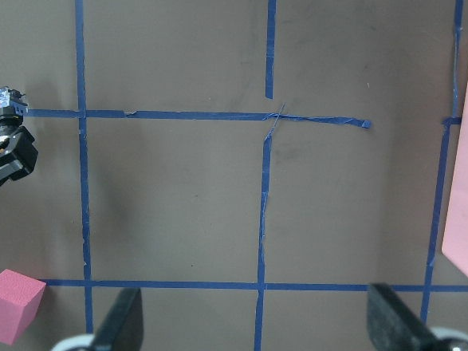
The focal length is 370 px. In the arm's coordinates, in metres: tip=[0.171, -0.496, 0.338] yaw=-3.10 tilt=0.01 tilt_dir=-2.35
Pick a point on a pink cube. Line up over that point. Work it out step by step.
Pink cube: pixel (8, 302)
Going straight down, the gripper lands at: (233, 180)
Gap right in the picture ≈ -0.284 m
Gap up in the picture ≈ -0.141 m
Picture right, in the arm's axes = (cos(yaw), sin(yaw)) = (cos(-3.10), sin(-3.10)) = (-0.999, -0.042)
Picture up, in the arm's axes = (-sin(yaw), cos(yaw)) = (0.042, -0.999)
Move = gap right × picture right + gap up × picture up = -0.284 × (-0.999, -0.042) + (-0.141) × (0.042, -0.999) = (0.278, 0.153) m
Goal = tip + move = (0.171, -0.496) + (0.278, 0.153) = (0.449, -0.343) m
Length of the move = √(0.278² + 0.153²) = 0.317 m
Lined up already (within 0.02 m)? 0.317 ≥ 0.02, so no
